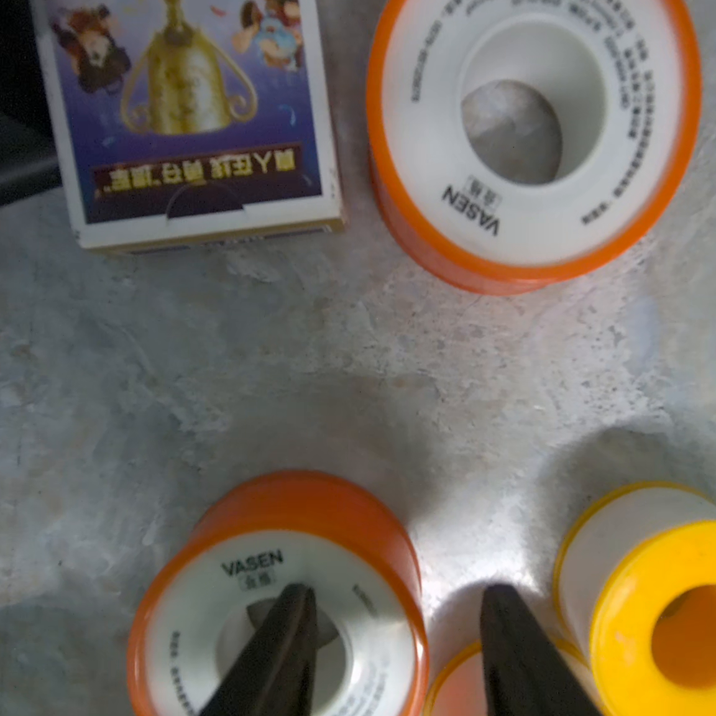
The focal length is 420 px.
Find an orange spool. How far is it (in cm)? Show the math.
Position in the image: (615, 40)
Opposite edges: (370, 139), (694, 139)
Span in pixels = 694 - 370 = 324 px
True span ≈ 6.9 cm
Depth = focal length * true span / span in pixels = 420 * 6.9 / 324 = 8.9 cm
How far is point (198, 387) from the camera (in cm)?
12.3
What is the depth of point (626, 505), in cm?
11.5
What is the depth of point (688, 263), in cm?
11.9
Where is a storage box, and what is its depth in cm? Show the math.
Position in the image: (184, 71)
Opposite edges: (52, 120), (326, 92)
Span in pixels = sqrt((326 - 52)^2 + (120 - 92)^2) = 275 px
True span ≈ 6.2 cm
Depth = focal length * true span / span in pixels = 420 * 6.2 / 275 = 9.5 cm
